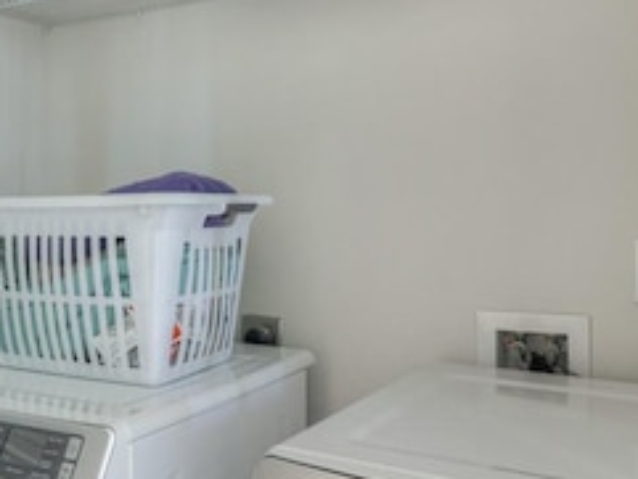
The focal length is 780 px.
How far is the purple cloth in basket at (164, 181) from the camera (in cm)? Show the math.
Opposite edges: (109, 190), (235, 191)
True size: about 23.7 cm
Size in the image = sqrt((235 - 109)^2 + (191 - 190)^2) = 126 px
Depth = focal length * true size / size in the image = 780 * 23.7 / 126 = 146.7 cm
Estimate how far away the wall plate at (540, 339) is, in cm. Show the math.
Opposite edges: (476, 341), (590, 346)
True size: about 21.0 cm
Size in the image = sqrt((590 - 476)^2 + (346 - 341)^2) = 114 px
Depth = focal length * true size / size in the image = 780 * 21.0 / 114 = 143.7 cm
